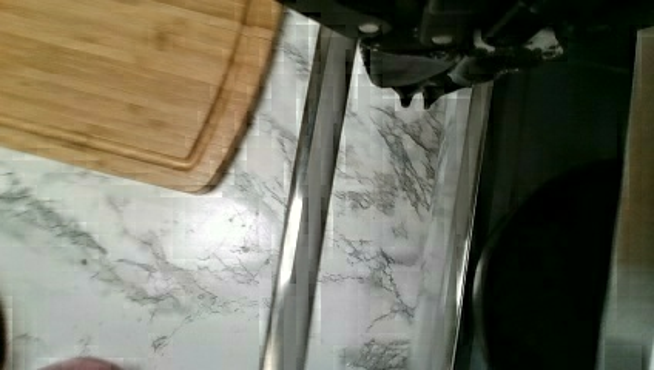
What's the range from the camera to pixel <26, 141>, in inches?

13.7 inches

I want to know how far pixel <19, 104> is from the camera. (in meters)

0.350 meters

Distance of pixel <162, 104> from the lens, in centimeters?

35.1 centimeters

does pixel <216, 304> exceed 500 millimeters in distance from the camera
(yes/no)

no

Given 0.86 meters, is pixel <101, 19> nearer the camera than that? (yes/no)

yes

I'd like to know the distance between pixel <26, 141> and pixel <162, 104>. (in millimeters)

102 millimeters

